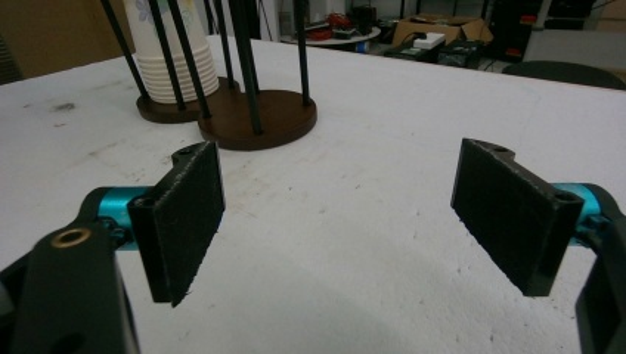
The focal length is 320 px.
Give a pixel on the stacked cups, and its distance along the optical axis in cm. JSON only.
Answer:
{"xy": [157, 71], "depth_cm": 29.9}

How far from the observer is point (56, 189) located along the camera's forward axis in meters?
0.227

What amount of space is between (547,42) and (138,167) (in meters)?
1.821

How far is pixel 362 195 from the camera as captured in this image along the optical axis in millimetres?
205

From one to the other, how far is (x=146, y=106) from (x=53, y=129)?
0.091 metres

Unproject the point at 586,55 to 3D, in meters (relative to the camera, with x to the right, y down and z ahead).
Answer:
(1.200, -0.532, 1.396)

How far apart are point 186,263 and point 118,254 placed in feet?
0.430

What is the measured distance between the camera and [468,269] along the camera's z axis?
15.5 cm

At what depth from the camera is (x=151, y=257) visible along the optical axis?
6.2 centimetres

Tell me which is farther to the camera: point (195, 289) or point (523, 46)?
point (523, 46)

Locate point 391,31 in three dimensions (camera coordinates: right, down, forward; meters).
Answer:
(0.691, -1.265, 2.789)

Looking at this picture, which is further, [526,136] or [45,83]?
[45,83]

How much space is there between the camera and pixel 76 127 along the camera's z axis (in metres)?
0.313

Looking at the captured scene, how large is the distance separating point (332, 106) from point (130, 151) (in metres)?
0.186

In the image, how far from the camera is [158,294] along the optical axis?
0.213 feet

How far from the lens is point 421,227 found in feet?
0.588

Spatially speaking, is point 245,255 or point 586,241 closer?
point 586,241

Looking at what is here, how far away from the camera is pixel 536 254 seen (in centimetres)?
7.3
